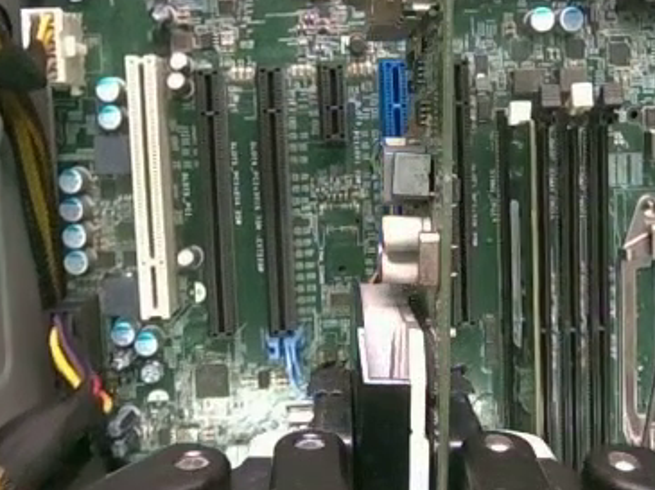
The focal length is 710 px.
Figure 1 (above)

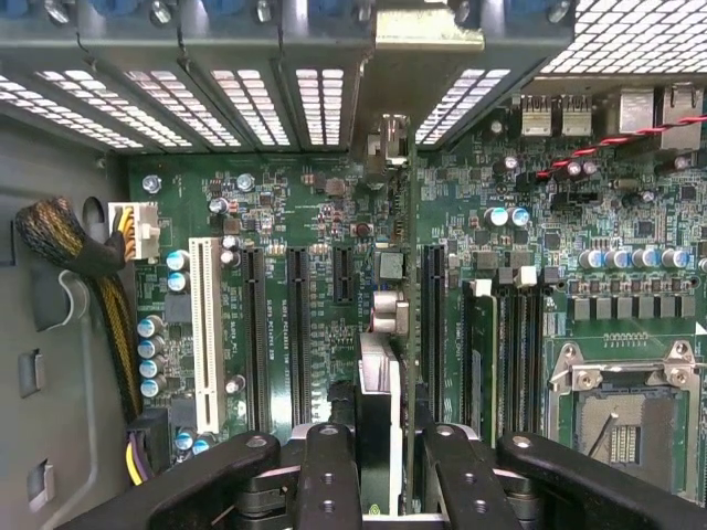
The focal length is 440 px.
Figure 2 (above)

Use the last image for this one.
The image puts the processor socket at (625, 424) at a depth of 0.21 meters.
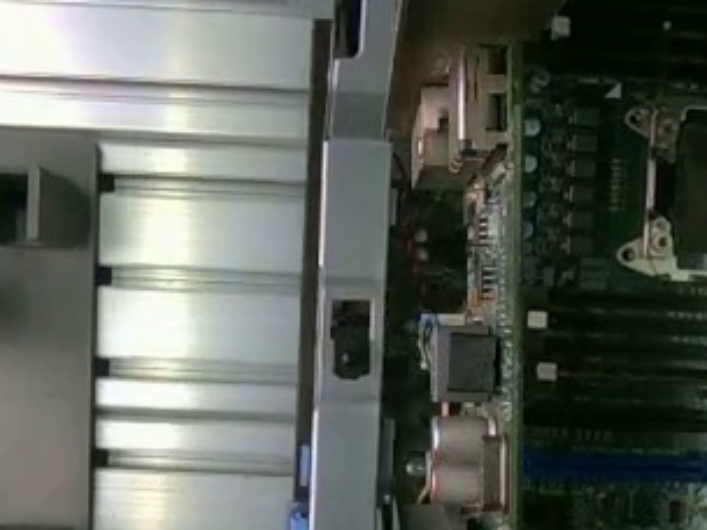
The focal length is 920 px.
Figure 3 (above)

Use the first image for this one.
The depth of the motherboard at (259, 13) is 0.23 meters.
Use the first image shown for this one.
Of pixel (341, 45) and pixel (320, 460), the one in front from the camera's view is pixel (320, 460).
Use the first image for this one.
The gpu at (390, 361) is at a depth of 0.13 meters.
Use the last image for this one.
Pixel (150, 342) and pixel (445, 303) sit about 0.13 meters from each other.
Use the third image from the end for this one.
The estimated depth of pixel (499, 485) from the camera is 0.10 meters.
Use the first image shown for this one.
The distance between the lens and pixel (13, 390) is 0.22 meters.
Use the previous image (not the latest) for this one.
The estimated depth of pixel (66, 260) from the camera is 0.13 meters.
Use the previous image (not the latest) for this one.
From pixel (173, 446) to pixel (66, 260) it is 0.11 meters.
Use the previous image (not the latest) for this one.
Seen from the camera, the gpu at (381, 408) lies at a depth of 0.12 meters.
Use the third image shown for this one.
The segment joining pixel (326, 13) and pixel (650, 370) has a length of 0.21 meters.
